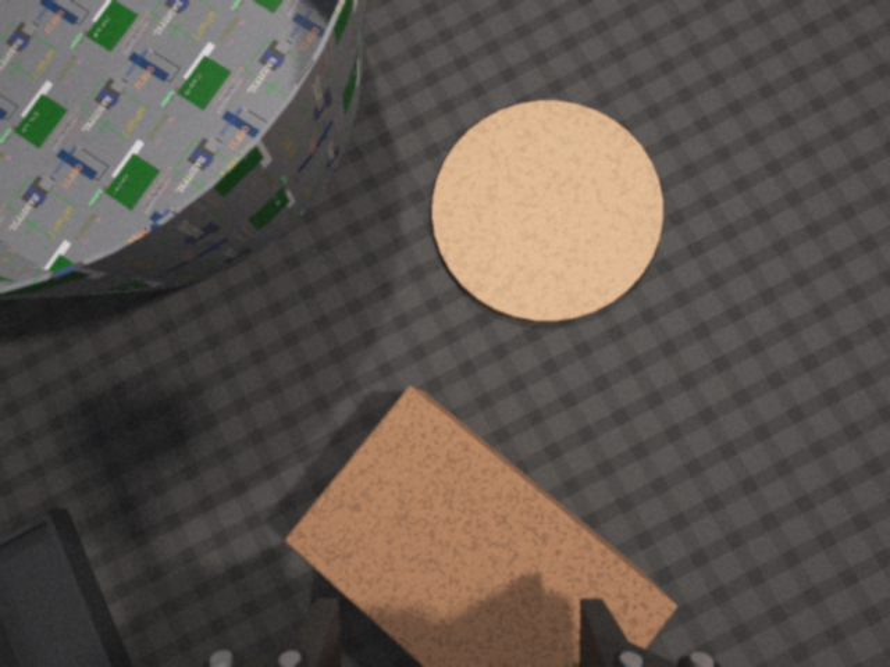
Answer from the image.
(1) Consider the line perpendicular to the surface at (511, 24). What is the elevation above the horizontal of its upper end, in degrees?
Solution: 90
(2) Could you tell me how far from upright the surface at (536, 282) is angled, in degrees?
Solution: 90
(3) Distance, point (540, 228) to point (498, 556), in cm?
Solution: 12.6
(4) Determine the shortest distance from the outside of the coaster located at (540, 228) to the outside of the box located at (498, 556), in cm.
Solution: 4.3
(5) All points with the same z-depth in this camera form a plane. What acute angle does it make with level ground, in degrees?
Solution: 9
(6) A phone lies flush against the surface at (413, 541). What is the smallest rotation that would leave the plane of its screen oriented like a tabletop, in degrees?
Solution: 0
